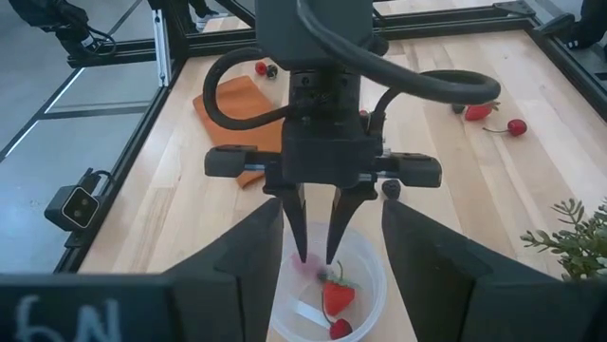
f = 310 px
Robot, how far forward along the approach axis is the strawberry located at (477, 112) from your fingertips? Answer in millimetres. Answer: 363 mm
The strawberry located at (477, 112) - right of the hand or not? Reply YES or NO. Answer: YES
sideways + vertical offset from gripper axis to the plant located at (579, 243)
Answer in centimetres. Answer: Right by 16.5 cm and down by 5.7 cm
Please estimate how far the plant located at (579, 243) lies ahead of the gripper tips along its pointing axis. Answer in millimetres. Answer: 71 mm
